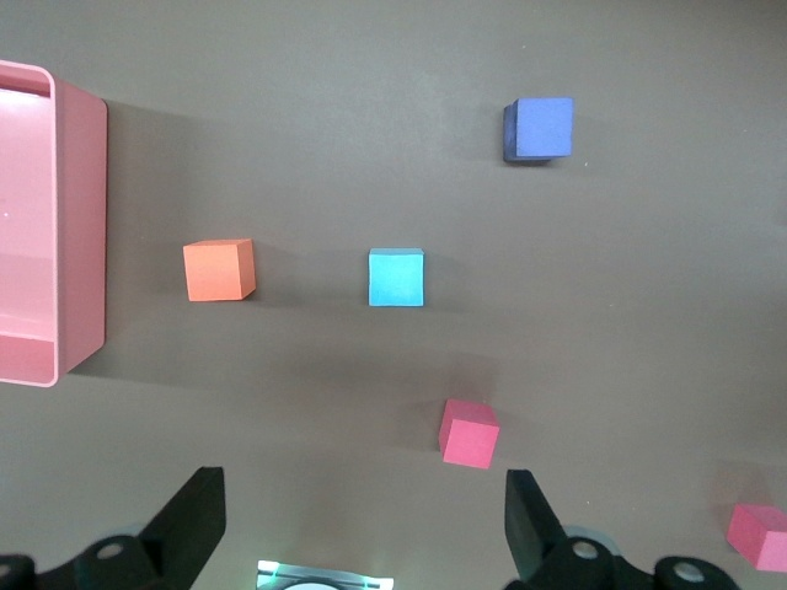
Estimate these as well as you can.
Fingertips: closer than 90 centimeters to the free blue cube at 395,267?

yes

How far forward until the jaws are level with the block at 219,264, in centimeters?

36.7

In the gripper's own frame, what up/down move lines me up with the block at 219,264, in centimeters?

up: 6.9

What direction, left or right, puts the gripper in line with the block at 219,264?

left

